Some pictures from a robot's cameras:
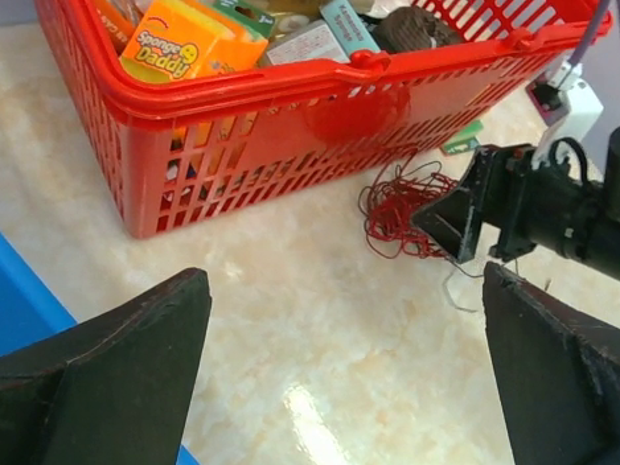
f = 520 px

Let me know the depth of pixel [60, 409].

Its depth is about 7.5 cm.

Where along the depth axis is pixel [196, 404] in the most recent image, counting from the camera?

41.6 cm.

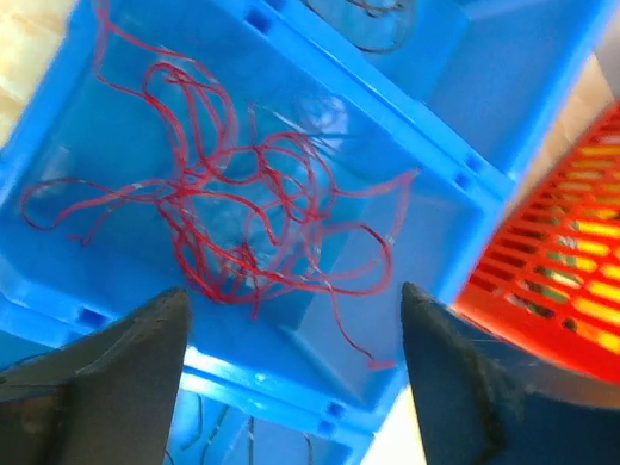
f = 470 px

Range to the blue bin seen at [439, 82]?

Roughly 36.2 cm from the viewpoint.

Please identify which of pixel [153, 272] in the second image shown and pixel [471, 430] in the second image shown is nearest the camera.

Pixel [471, 430] in the second image shown is closest.

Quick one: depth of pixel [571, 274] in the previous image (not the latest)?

Its depth is about 62.2 cm.

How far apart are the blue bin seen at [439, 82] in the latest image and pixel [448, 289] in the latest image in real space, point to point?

About 17.7 cm.

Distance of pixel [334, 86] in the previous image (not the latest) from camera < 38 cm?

Yes

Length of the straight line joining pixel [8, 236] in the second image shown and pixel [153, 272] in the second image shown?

~9.3 cm

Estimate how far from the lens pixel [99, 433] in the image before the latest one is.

Its depth is about 8.7 cm.

